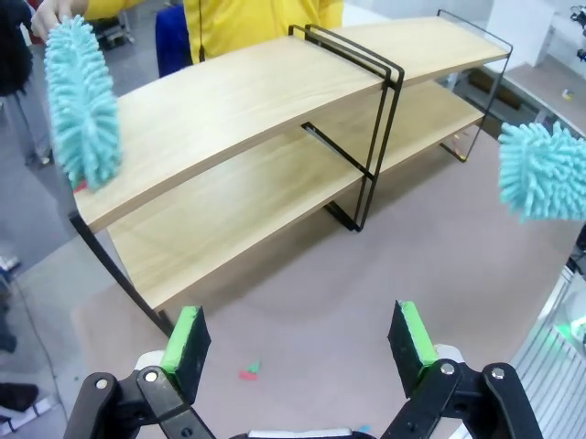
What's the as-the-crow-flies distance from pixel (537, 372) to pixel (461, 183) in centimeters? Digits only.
52.7
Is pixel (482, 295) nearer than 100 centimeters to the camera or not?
yes
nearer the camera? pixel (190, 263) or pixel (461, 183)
pixel (190, 263)
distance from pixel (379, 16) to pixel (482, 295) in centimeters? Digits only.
164.2
